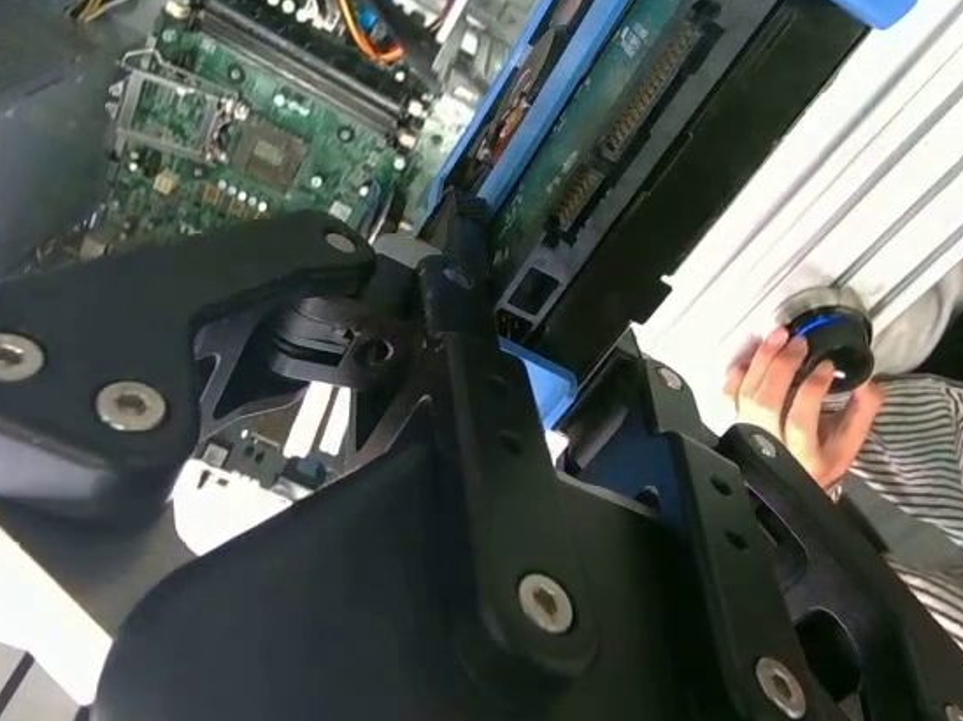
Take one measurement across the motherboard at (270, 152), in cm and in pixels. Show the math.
True span ~ 19.3 cm
Opposite edges: (121, 71), (406, 227)
Span in the image = sqrt((406 - 121)**2 + (227 - 71)**2) = 325 px
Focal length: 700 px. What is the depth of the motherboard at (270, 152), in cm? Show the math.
Distance = focal length * true span / span in the image = 700 * 19.3 / 325 = 41.6 cm
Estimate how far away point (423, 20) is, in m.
0.370
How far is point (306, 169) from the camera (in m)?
0.458
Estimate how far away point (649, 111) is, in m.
0.109
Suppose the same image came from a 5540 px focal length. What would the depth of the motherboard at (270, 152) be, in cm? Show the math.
Distance = focal length * true span / span in the image = 5540 * 19.3 / 325 = 329.0 cm
